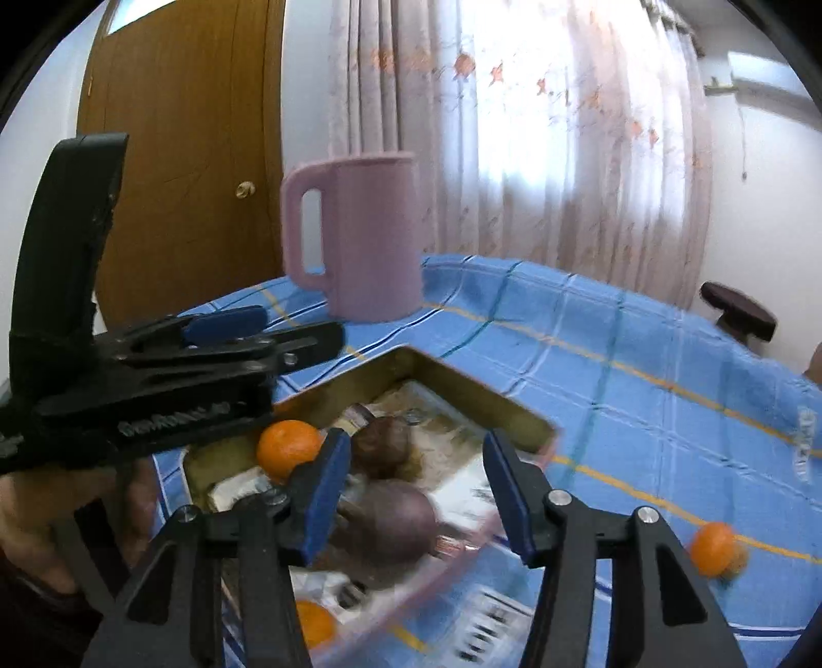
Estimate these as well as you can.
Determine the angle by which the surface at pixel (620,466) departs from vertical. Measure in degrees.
90 deg
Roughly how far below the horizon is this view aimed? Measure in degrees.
28 deg
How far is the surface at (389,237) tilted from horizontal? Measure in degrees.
87 deg
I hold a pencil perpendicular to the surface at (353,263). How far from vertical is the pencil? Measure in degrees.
85 deg
